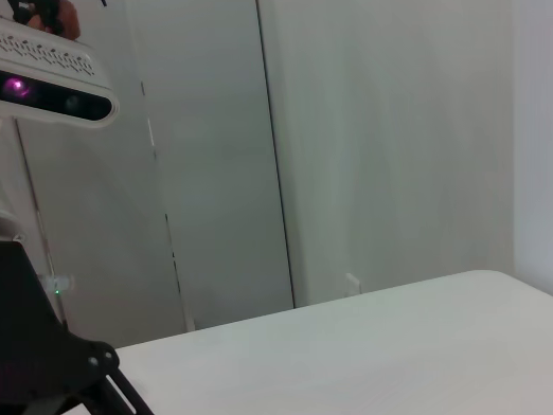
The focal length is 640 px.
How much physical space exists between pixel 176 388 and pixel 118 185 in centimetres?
147.0

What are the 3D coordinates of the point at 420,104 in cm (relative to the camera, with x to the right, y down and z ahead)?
(26.2, -18.8, 117.2)

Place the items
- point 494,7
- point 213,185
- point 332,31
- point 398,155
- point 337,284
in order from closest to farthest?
point 494,7 → point 398,155 → point 332,31 → point 337,284 → point 213,185

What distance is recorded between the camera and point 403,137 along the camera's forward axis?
49.45 inches

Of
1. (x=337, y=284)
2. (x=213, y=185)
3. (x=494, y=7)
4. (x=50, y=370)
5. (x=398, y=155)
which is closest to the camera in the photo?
(x=50, y=370)

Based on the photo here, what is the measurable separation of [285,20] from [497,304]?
1.261 metres

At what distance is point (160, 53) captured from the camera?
1913mm

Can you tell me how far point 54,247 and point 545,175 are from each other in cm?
162.1

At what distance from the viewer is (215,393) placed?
55.6cm

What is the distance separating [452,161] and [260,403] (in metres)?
0.696

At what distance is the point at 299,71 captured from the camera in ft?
5.677

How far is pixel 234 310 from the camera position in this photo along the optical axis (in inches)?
85.13

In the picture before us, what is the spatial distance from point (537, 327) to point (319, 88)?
3.620 ft

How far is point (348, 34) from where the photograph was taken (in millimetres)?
1413

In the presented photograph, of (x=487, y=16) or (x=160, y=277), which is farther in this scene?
(x=160, y=277)

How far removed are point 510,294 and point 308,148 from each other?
3.697 ft

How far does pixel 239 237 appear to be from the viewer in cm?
210.6

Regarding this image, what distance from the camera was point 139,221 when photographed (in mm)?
2013

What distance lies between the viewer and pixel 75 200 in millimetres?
1952

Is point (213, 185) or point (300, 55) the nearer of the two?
point (300, 55)

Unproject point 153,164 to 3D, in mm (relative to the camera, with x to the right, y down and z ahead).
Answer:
(-378, -131, 1983)

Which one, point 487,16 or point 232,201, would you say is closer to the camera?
point 487,16

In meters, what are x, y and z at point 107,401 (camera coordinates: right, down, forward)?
(-0.091, 0.105, 0.349)
